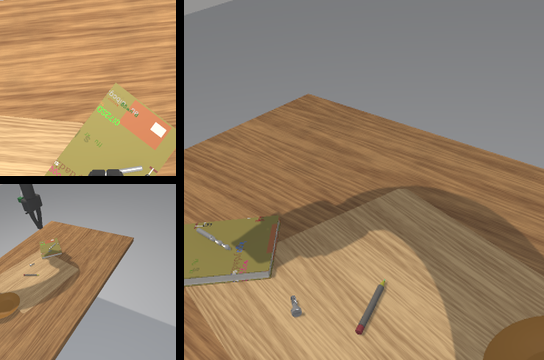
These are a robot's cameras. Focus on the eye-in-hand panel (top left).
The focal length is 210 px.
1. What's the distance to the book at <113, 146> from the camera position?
26.9 cm.
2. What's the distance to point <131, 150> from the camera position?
26.8 cm.
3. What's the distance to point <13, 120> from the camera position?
29.0 cm.
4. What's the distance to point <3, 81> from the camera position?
29.5 cm.
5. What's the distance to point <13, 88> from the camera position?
29.3 cm.
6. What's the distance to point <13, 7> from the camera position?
30.1 cm.
